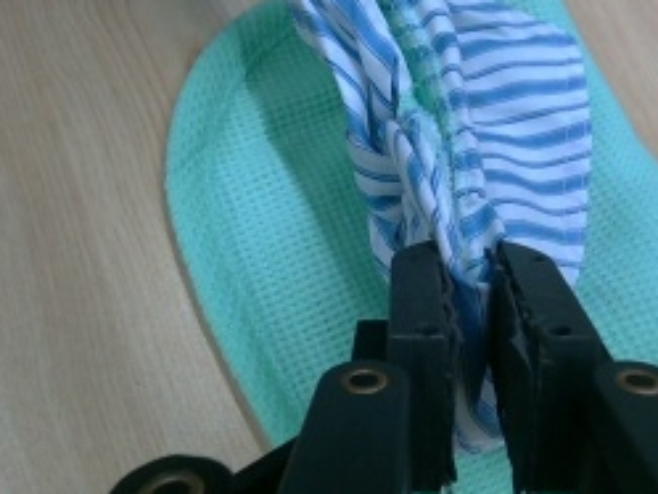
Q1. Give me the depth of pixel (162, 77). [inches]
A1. 6.7

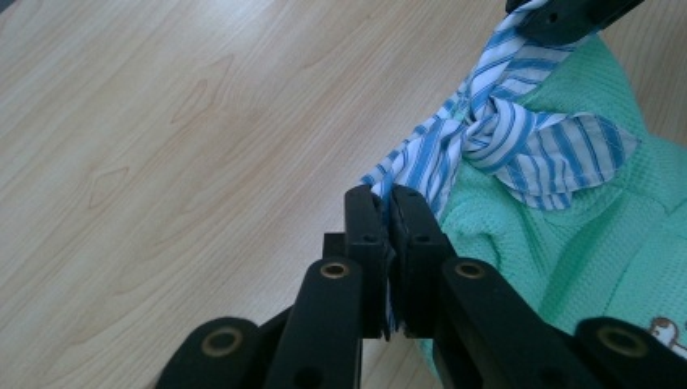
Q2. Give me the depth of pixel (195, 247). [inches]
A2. 7.5

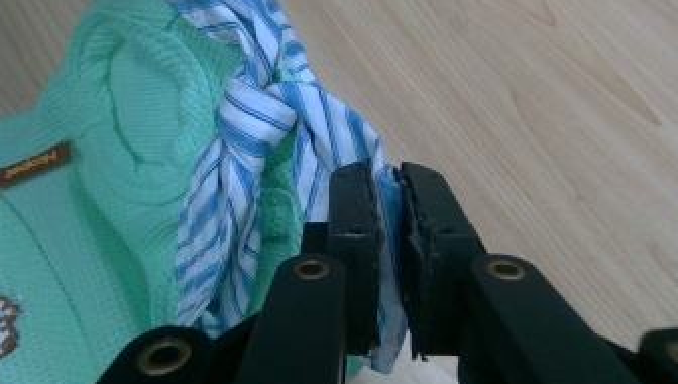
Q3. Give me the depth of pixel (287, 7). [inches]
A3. 8.4

